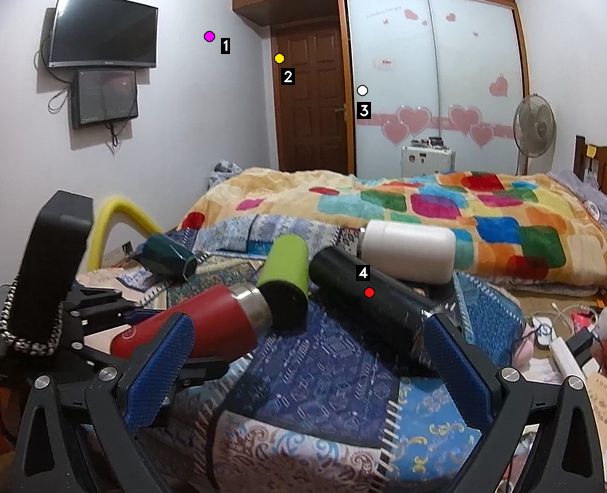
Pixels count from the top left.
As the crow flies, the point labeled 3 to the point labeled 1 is 1.32 meters.
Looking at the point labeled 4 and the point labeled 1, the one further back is the point labeled 1.
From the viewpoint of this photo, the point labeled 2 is 2.45 meters away.
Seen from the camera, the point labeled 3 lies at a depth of 1.88 meters.
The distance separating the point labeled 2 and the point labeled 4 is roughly 3.03 meters.
